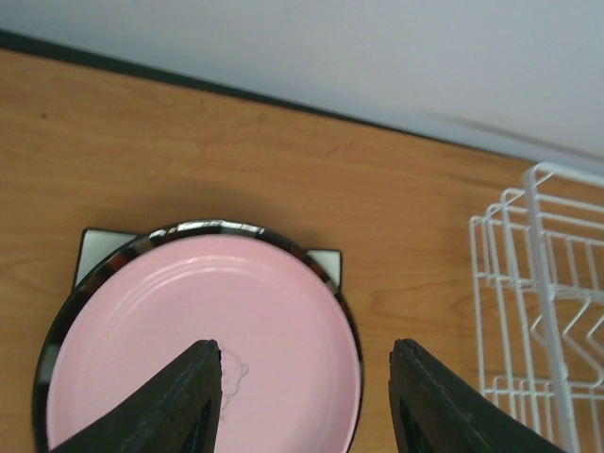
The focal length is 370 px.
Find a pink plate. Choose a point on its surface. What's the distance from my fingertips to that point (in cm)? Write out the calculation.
Where the fingertips would meet: pixel (304, 362), depth ≈ 9.5 cm
Pink plate: pixel (233, 290), depth ≈ 28.5 cm
Forward = object depth − fingertip depth = 28.5 − 9.5 = 19.0 cm
Right of the fingertips ≈ -5.2 cm
Down from the fingertips ≈ 1.3 cm
Straight-line distance = √(forward² + right² + down²) = √(19.0² + (-5.2)² + 1.3²) = 19.7 cm
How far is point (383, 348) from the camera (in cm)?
34.4
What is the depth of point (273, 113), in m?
0.393
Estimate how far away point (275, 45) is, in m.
0.349
